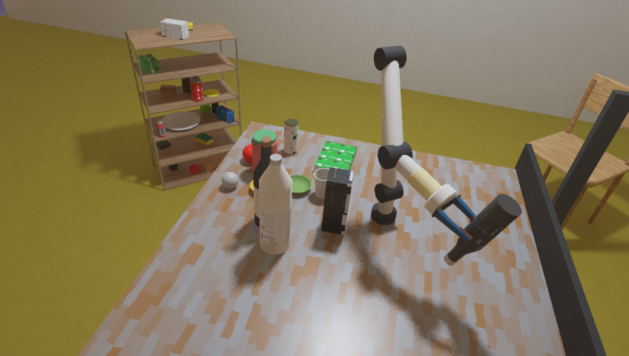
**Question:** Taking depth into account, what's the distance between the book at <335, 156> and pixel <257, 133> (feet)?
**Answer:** 1.0 feet

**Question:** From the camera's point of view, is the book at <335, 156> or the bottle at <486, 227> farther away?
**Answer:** the book

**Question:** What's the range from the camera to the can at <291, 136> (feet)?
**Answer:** 5.0 feet

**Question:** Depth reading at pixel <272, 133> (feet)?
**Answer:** 4.6 feet

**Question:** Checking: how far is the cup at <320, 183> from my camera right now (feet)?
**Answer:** 4.4 feet

